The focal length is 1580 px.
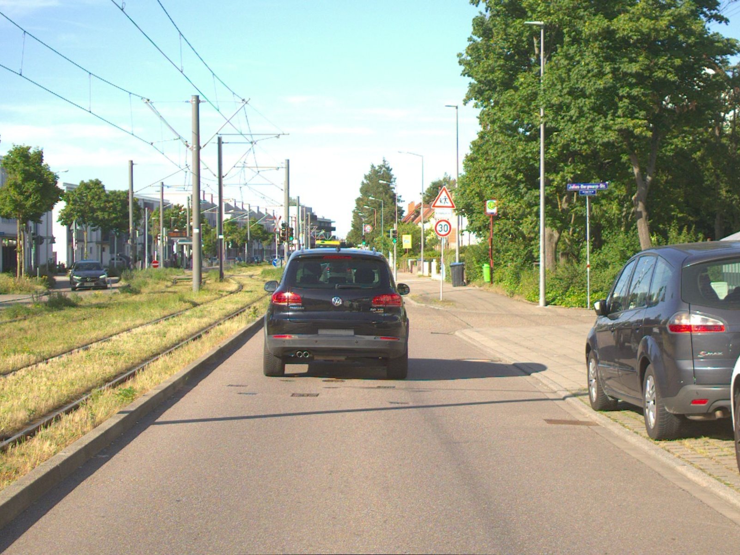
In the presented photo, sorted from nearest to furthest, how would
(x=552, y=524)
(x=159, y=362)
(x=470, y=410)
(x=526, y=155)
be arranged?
1. (x=552, y=524)
2. (x=470, y=410)
3. (x=159, y=362)
4. (x=526, y=155)

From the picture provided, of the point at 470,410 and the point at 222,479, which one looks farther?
the point at 470,410

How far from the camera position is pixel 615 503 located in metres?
10.1

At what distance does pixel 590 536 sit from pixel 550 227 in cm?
5178

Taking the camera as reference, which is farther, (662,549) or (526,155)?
(526,155)

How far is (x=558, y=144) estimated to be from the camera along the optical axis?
4870cm

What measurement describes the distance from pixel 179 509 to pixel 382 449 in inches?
135

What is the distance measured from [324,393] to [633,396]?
371 centimetres

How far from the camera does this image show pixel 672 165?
5320cm

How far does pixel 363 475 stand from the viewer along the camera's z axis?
1114cm

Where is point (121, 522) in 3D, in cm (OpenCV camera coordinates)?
(-143, 140, 912)

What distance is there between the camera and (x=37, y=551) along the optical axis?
8251 mm

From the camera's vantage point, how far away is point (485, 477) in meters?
11.2

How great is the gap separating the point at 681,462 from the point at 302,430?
141 inches

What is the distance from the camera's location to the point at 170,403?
1601 centimetres

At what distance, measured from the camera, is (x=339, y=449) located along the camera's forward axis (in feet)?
41.8

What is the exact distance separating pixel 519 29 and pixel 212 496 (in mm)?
41715

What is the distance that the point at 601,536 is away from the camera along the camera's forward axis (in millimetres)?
8908

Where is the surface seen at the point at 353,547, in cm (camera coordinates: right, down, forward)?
(-9, 143, 845)

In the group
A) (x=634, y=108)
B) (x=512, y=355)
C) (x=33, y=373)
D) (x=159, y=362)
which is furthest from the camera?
(x=634, y=108)

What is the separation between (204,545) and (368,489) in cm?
229

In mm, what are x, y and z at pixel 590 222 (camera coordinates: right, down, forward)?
(7729, -1923, 55455)
